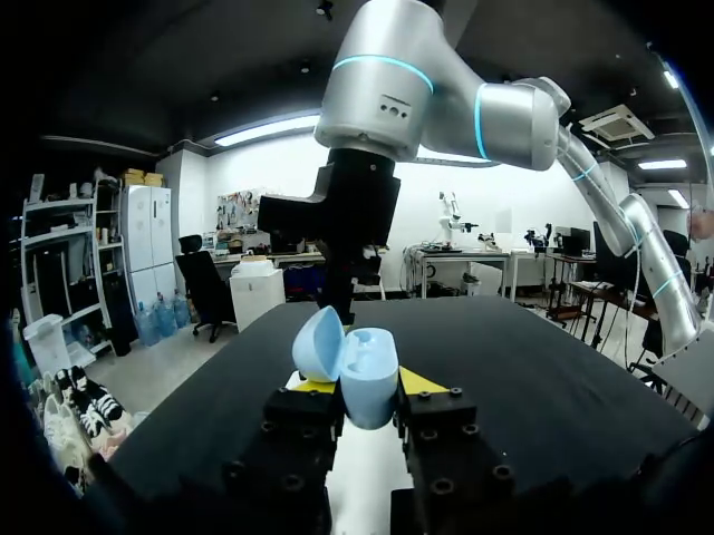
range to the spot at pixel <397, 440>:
7.2 in.
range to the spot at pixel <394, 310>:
23.0 in.
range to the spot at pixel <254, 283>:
77.5 in.
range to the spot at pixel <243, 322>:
81.2 in.
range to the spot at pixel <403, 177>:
112.6 in.
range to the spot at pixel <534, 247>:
97.8 in.
